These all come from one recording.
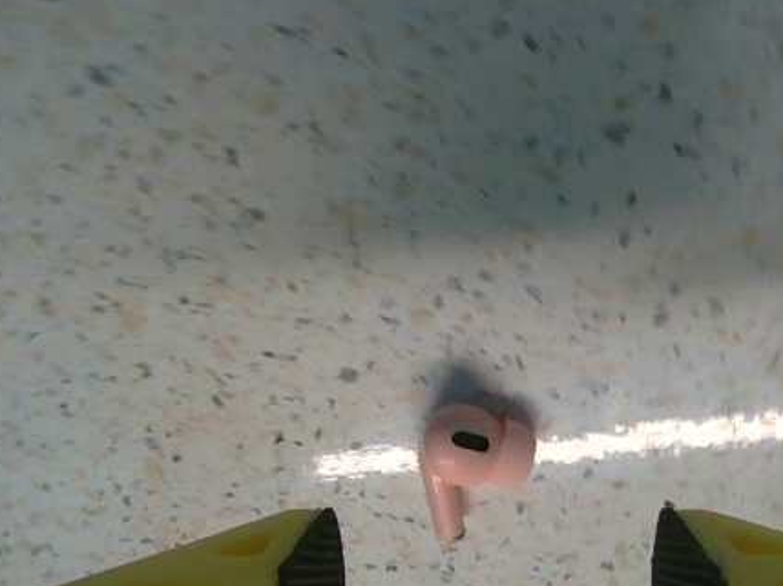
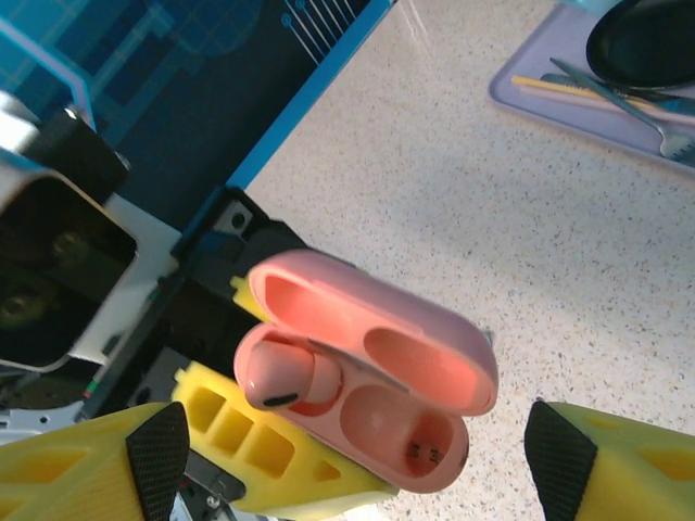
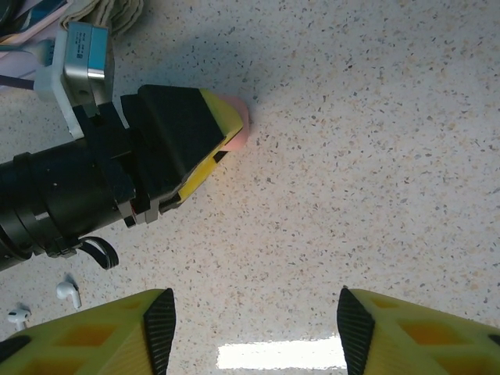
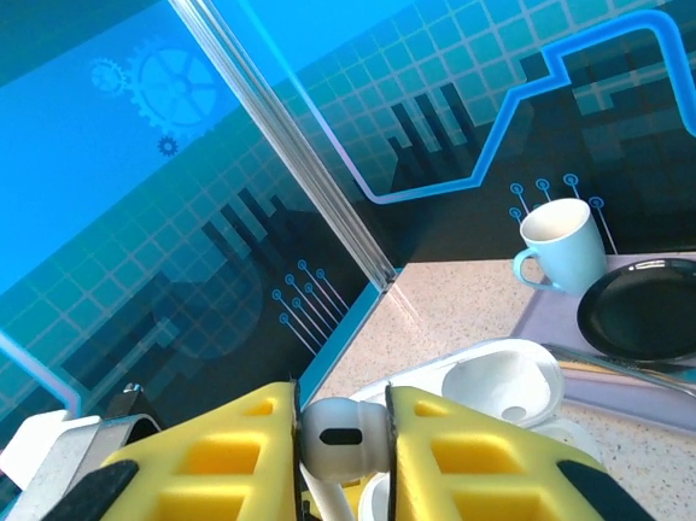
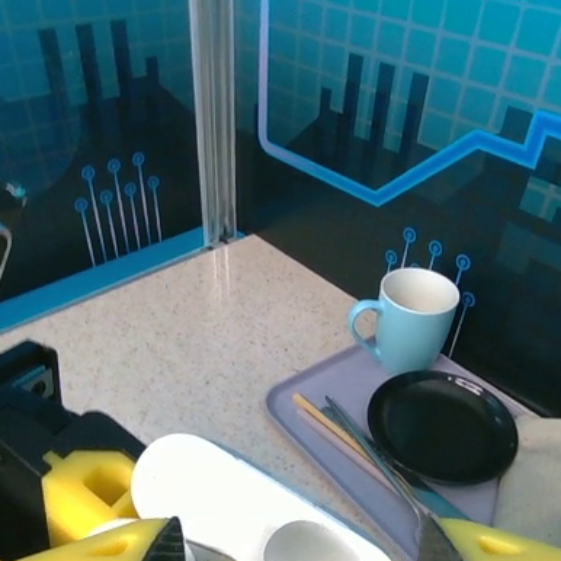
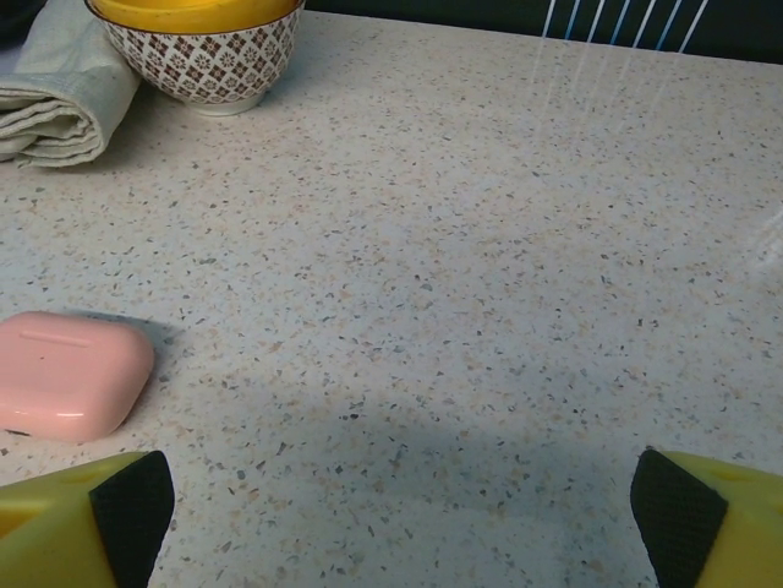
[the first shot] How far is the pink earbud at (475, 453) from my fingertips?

1.5 inches.

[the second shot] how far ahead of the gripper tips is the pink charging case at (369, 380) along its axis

0.4 inches.

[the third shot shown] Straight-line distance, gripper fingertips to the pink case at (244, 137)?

6.4 inches.

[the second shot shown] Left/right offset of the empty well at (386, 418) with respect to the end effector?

0.3 inches to the right.

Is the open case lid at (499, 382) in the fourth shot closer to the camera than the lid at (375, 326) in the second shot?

No.

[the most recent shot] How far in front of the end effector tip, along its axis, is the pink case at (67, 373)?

2.4 inches.

